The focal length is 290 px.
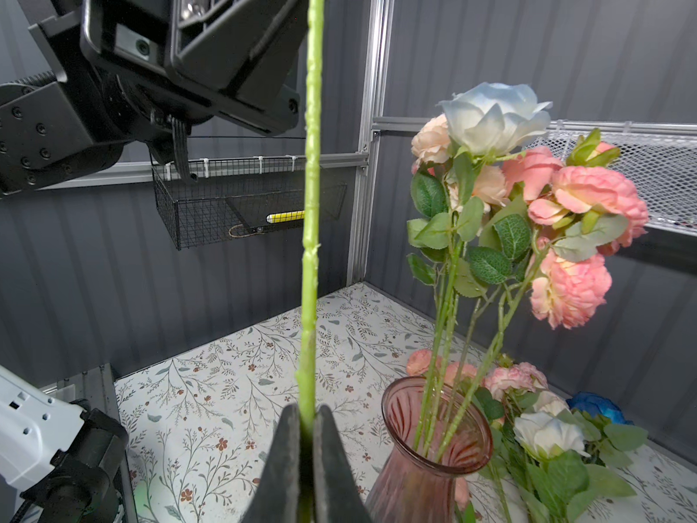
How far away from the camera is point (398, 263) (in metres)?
0.928

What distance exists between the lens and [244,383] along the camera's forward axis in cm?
56.8

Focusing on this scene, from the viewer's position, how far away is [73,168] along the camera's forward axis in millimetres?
172

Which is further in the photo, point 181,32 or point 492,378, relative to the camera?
point 492,378

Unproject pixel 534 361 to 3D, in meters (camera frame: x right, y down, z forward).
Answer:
(0.403, 0.206, 0.718)

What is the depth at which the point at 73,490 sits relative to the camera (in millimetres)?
269

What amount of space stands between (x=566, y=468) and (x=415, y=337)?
364 millimetres

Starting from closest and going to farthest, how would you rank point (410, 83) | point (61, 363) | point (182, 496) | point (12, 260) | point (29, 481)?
point (29, 481) → point (182, 496) → point (12, 260) → point (61, 363) → point (410, 83)

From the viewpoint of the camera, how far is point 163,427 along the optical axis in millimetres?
465

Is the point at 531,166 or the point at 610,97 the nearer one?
the point at 531,166

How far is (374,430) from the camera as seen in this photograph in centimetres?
52.1

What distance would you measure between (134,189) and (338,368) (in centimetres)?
53.0

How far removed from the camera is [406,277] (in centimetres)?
92.0

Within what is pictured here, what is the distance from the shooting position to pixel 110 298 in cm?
53.4

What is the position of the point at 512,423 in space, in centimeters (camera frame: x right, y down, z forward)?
(25.0, 23.7, 50.4)

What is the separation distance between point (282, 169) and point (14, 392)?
57.2 cm

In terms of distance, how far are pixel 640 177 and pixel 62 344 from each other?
101.9 centimetres
